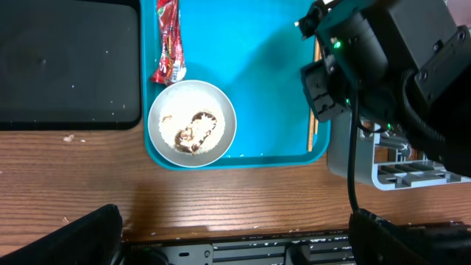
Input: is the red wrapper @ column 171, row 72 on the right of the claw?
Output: Nope
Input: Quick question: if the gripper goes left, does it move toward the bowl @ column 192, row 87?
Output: Yep
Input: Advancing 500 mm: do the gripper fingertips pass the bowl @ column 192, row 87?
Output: Yep
